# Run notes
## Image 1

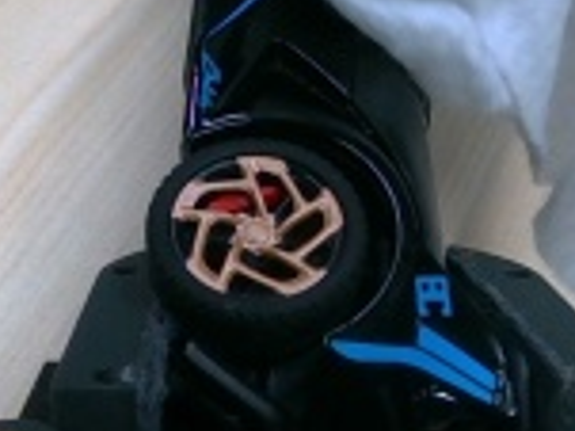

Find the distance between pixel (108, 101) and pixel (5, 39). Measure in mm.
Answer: 30 mm
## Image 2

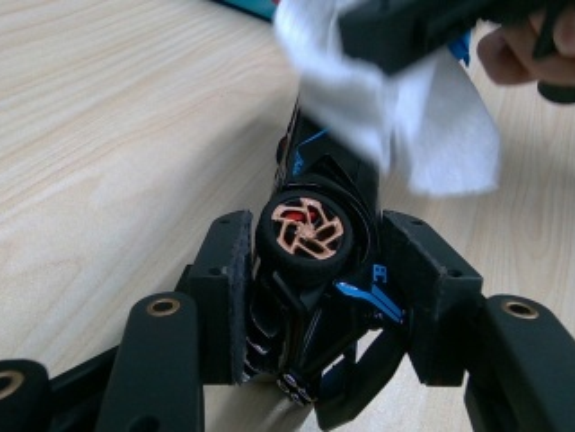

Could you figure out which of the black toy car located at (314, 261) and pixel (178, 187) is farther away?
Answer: Pixel (178, 187)
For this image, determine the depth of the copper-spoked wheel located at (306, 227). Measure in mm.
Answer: 86 mm
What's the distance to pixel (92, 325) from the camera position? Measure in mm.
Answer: 123 mm
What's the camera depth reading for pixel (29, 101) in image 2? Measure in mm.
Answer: 168 mm
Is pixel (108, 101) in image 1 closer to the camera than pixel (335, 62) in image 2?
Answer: No
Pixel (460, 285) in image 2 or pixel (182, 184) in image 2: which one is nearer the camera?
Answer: Pixel (460, 285) in image 2
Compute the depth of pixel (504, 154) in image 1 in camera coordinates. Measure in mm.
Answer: 178 mm
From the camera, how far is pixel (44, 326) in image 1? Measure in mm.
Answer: 143 mm
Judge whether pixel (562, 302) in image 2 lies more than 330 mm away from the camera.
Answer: No
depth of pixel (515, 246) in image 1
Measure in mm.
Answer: 164 mm
